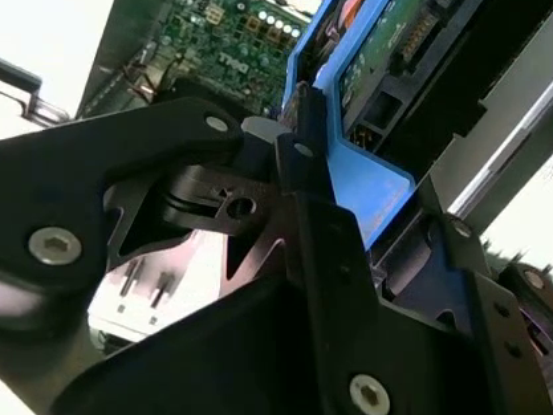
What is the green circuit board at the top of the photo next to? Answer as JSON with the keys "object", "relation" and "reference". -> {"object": "green circuit board", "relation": "next to", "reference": "blue plastic frame"}
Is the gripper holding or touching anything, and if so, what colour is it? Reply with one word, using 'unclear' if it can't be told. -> Blue
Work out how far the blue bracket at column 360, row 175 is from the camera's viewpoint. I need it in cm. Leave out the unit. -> 13.4
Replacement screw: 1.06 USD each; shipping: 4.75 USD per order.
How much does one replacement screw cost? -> One replacement screw costs 1.06 USD.
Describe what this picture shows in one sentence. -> A close-up view past black gripper fingers with metal screws shows a blue plastic frame next to green circuit boards and other electronic parts.
